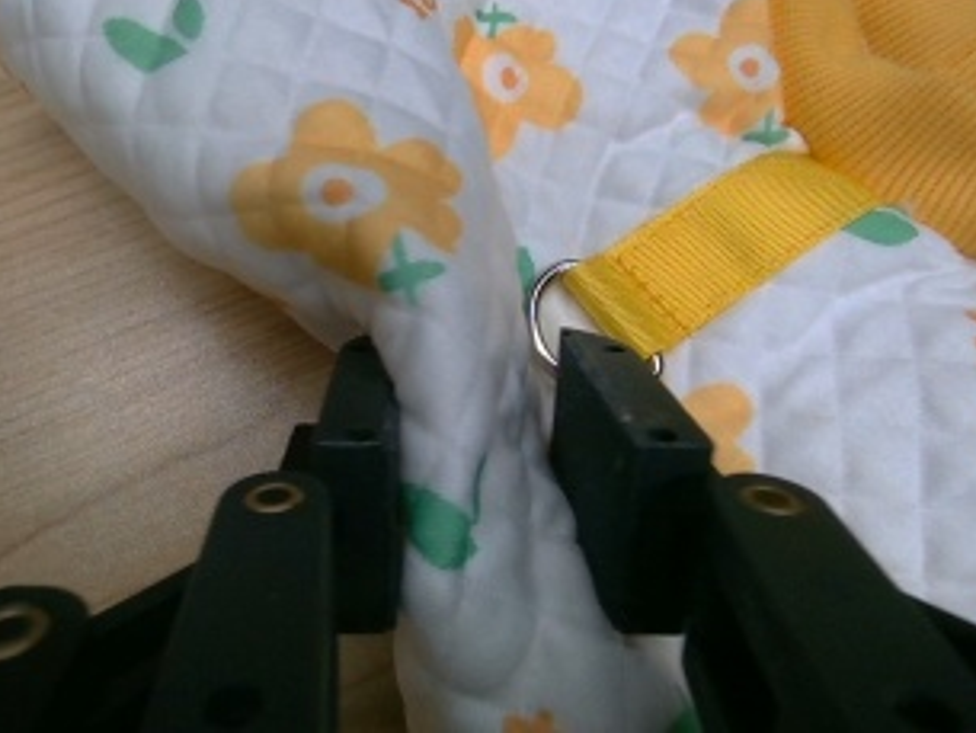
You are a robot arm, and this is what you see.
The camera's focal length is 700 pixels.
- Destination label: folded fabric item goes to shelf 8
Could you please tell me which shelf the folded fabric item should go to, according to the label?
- Shelf 8
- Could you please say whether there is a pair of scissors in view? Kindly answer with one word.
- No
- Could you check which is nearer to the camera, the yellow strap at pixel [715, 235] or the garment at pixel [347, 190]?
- the garment
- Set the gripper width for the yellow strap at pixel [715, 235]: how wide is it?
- 19 mm
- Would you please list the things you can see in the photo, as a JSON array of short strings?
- ["quilted floral fabric", "strap", "metal ring", "ribbed fabric trim", "wooden surface", "black gripper"]
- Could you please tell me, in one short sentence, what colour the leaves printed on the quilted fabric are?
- The printed leaves are green.
